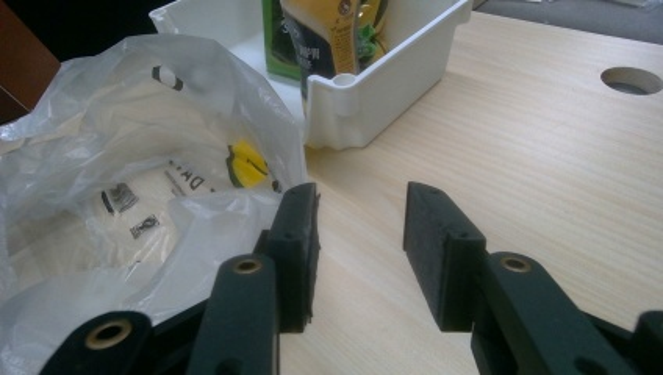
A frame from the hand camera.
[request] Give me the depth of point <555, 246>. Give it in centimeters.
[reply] approx. 22.7 cm
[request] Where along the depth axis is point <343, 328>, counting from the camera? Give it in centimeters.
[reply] approx. 20.8 cm
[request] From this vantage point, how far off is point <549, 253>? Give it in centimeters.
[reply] approx. 22.4 cm
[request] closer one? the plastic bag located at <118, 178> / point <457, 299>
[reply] point <457, 299>
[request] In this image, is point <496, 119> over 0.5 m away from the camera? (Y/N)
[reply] N
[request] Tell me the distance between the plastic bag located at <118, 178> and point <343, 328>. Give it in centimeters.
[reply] approx. 24.8 cm
